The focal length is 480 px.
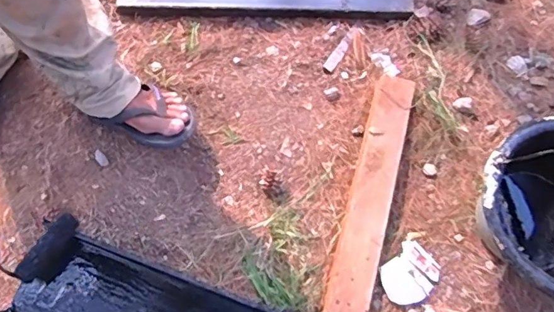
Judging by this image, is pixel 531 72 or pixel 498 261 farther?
pixel 531 72

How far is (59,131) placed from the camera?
0.877 metres

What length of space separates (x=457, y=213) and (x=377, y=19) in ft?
1.275

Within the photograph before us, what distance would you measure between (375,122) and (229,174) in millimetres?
273

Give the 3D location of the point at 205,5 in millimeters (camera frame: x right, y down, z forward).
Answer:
(-147, -307, 955)

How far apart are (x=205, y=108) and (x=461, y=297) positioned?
54.0 cm

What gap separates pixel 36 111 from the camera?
88.1 centimetres

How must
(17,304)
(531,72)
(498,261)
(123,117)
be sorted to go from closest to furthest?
(17,304), (123,117), (498,261), (531,72)

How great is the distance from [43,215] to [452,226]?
717 mm

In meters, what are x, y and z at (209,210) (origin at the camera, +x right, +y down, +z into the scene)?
(-0.124, 0.096, 0.864)

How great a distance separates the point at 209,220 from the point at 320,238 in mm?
192

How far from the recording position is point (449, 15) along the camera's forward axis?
38.39 inches

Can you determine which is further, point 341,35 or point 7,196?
point 341,35

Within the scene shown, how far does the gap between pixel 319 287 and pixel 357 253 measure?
3.28 inches

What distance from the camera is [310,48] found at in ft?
3.116

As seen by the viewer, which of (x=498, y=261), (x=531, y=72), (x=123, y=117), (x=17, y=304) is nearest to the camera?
(x=17, y=304)

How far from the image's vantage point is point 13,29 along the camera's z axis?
66.2 cm

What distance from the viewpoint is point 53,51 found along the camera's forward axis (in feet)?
2.329

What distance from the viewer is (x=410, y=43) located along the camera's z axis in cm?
95.5

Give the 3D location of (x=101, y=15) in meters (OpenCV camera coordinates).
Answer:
(-0.291, -0.232, 0.751)

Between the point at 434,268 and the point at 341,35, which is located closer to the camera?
the point at 434,268

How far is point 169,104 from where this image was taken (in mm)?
829

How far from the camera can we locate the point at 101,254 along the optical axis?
28.51 inches
